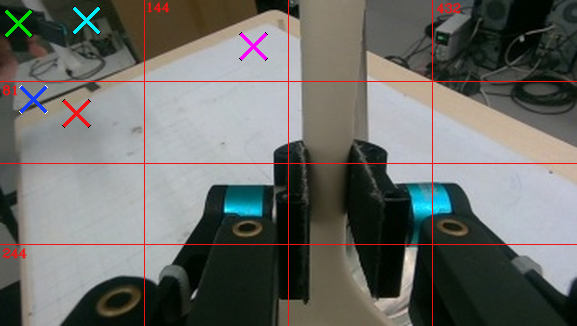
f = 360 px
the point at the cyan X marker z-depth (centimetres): 222
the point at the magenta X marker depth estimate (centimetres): 68
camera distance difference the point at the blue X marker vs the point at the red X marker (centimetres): 130
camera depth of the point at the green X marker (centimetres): 42
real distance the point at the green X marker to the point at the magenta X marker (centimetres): 37
